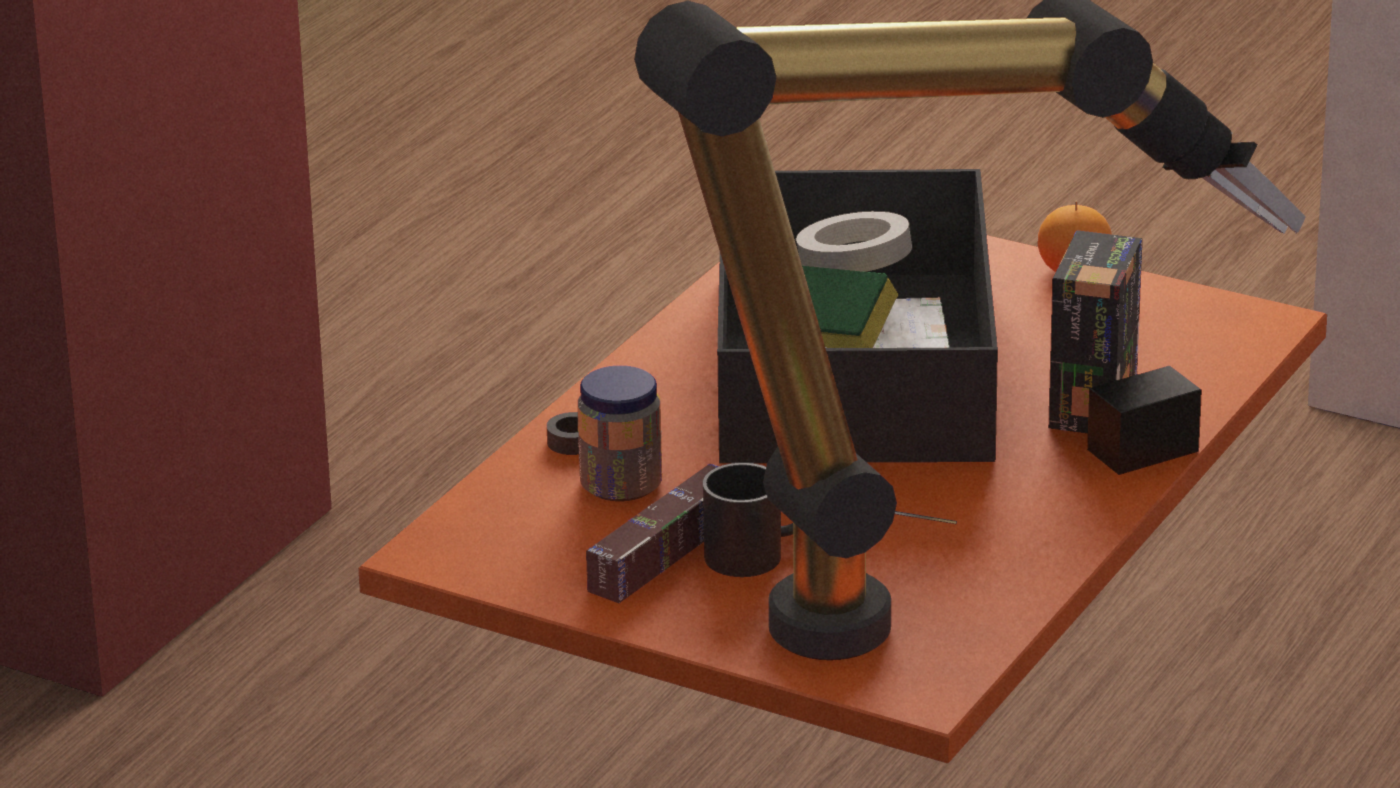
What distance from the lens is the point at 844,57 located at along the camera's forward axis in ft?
11.415

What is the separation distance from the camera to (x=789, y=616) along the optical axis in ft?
12.166

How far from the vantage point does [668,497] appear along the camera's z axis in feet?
12.702

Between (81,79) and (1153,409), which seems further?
(81,79)

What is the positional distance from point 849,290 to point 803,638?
1.683 ft

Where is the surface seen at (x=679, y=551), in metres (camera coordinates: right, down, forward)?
(-0.019, 0.142, 3.856)

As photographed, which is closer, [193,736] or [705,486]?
[705,486]

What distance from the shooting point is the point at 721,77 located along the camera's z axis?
338.7 cm

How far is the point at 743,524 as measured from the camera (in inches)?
149.85

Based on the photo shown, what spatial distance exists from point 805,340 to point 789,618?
11.05 inches

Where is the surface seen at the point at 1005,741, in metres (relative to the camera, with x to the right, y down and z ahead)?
(0.372, 0.424, 5.198)

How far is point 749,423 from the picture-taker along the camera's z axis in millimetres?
3990

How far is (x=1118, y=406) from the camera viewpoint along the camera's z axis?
12.981 ft

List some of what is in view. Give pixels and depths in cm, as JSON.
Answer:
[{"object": "mug", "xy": [740, 522], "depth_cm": 380.5}, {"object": "box", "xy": [1144, 419], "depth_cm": 396.5}]

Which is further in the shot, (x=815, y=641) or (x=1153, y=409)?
(x=1153, y=409)

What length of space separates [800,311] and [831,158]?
10.144 feet

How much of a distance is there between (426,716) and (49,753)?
462 millimetres

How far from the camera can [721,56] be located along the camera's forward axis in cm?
337.9
